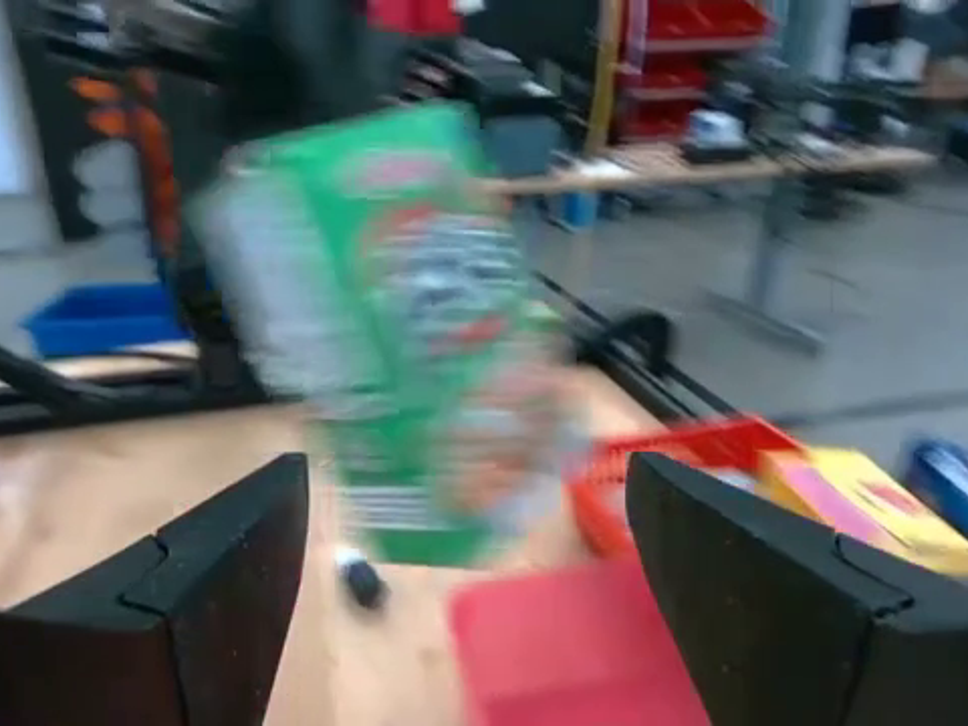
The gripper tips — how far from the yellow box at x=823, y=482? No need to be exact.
The yellow box at x=823, y=482 is 9 in away.
